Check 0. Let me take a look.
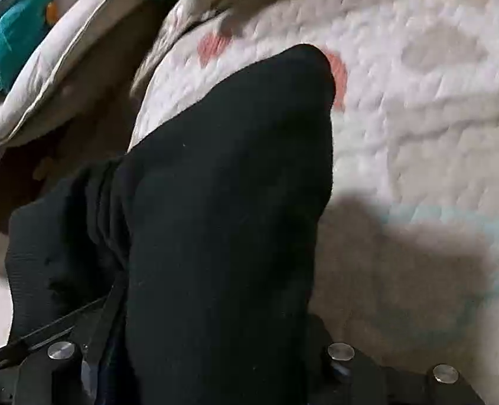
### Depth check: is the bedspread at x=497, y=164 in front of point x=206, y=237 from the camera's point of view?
nope

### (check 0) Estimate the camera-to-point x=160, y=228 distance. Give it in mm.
110 millimetres

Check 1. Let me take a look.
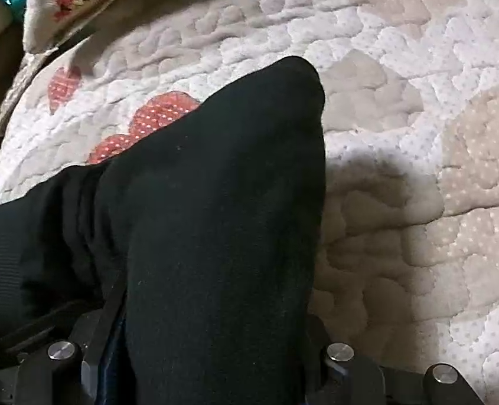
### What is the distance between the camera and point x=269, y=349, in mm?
85 millimetres

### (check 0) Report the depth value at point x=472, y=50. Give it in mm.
227 millimetres

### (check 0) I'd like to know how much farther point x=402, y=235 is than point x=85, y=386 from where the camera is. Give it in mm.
140 millimetres

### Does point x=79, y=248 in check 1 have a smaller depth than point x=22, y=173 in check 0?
yep

